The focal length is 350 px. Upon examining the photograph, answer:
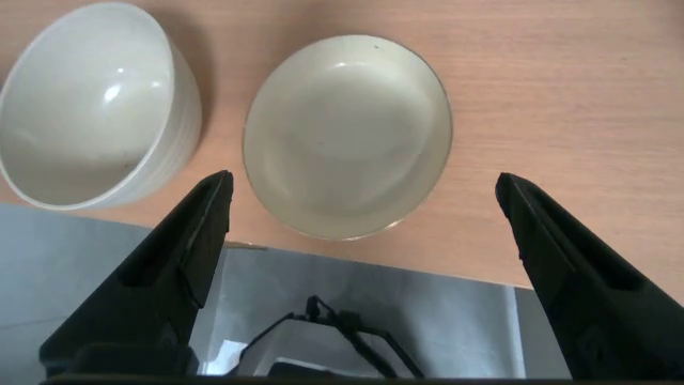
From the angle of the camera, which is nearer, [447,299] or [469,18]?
[469,18]

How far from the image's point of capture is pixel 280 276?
104.9 centimetres

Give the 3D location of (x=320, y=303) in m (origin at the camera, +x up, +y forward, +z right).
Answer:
(-0.267, 0.836, -0.049)

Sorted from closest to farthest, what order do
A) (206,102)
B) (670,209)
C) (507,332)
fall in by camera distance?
(670,209)
(206,102)
(507,332)

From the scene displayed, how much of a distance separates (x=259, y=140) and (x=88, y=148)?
0.144 meters

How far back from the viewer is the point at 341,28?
0.279 metres

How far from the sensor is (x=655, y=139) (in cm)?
20.8

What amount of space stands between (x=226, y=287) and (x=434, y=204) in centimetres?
99.9

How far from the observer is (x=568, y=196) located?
8.25 inches

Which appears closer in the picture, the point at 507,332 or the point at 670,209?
the point at 670,209

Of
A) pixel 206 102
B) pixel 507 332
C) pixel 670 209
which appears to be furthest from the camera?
pixel 507 332

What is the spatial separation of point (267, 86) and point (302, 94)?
2.7 centimetres

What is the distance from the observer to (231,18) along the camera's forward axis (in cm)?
30.8

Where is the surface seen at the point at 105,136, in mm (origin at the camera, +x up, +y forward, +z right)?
(46, 288, -195)

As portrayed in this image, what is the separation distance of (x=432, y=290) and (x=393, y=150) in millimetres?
789

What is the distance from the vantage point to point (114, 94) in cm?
29.6

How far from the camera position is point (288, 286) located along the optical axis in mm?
1038

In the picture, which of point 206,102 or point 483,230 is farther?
point 206,102

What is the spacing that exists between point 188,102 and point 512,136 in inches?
8.48

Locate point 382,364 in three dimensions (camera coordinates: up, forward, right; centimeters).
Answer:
(-36.2, 73.1, 8.7)

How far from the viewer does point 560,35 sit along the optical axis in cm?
23.8

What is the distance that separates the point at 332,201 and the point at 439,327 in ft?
2.669

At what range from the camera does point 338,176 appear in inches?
9.60
